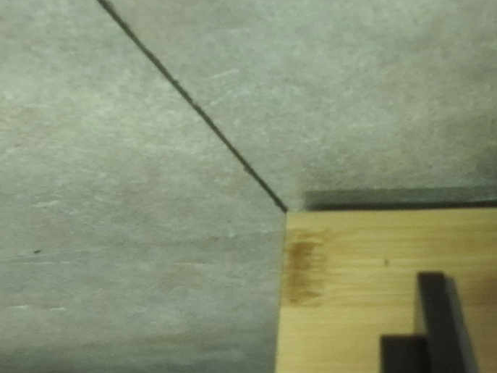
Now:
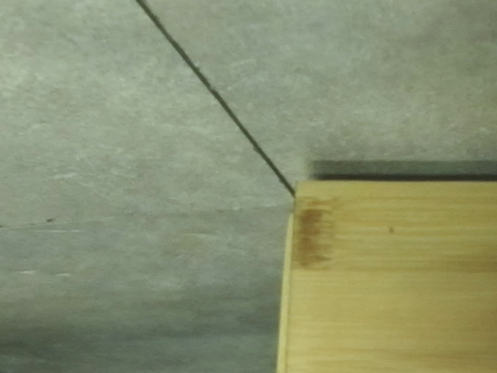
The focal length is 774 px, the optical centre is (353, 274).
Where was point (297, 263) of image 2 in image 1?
[287, 300]
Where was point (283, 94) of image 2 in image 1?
[273, 108]
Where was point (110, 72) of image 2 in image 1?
[83, 88]
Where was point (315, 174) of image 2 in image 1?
[309, 200]
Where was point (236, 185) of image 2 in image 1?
[230, 210]
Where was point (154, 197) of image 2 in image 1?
[144, 225]
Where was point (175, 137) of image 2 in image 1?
[160, 158]
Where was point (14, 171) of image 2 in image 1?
out of view
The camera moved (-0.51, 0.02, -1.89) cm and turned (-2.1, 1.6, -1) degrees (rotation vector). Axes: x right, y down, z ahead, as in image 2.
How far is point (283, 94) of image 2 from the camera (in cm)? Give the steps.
Same point in image 1: (273, 108)
Lens distortion: small
With the camera's turn undone = (273, 108) rotated by (2.1, -1.6, 1) degrees = (253, 76)
Disparity in x = 253 - 283 = -30 px
Pixels from centre = 253 - 353 = -100 px
Depth = (focal length * move right - pixels from centre * move ahead) / disparity = (774 * (-0.51) - (-100) * (-1.89)) / (-30) = (-394.74 - 189) / (-30) = -583.74 / (-30) = 19.5 cm
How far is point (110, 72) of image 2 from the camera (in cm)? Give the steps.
Same point in image 1: (83, 88)
Lens distortion: small
With the camera's turn undone = (83, 88) rotated by (2.1, -1.6, 1) degrees = (59, 51)
Disparity in x = 59 - 110 = -51 px
Pixels from centre = 59 - 353 = -294 px
Depth = (focal length * move right - pixels from centre * move ahead) / disparity = (774 * (-0.51) - (-294) * (-1.89)) / (-51) = (-394.74 - 555.66) / (-51) = -950.4 / (-51) = 18.6 cm
